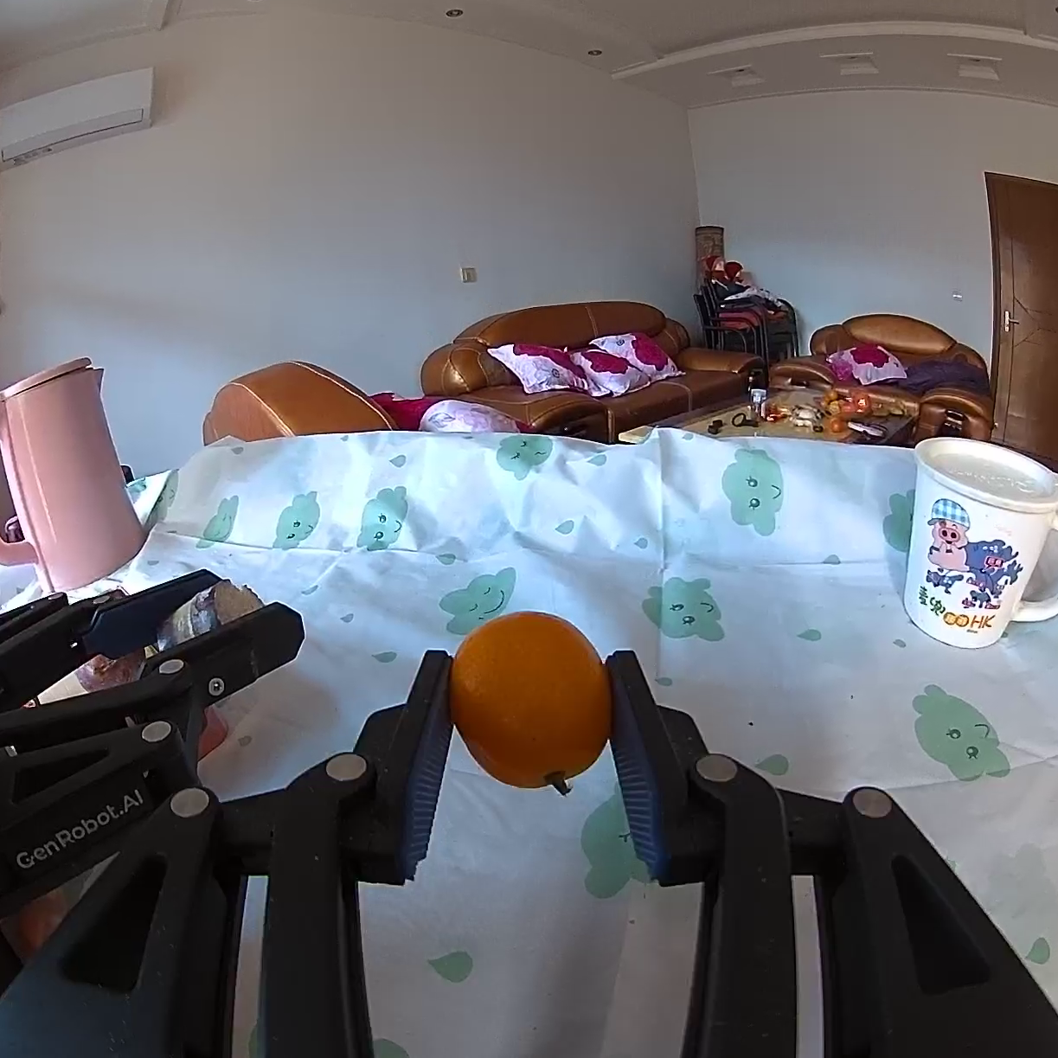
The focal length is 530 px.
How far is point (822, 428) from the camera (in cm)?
168.4
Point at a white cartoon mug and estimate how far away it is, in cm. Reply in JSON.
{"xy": [973, 493], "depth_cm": 18.7}
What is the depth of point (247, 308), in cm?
208.6
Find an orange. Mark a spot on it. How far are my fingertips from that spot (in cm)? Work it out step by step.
Where the fingertips would meet: at (530, 676), depth ≈ 12.9 cm
Orange: at (530, 684), depth ≈ 10.2 cm
Ahead = object depth − fingertip depth = 10.2 − 12.9 = -2.7 cm
Right of the fingertips ≈ 0.0 cm
Down from the fingertips ≈ -0.6 cm
Straight-line distance = √(ahead² + right² + down²) = √((-2.7)² + 0.0² + (-0.6)²) = 2.8 cm
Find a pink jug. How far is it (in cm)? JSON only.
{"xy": [79, 521], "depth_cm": 38.2}
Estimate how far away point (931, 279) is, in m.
2.709
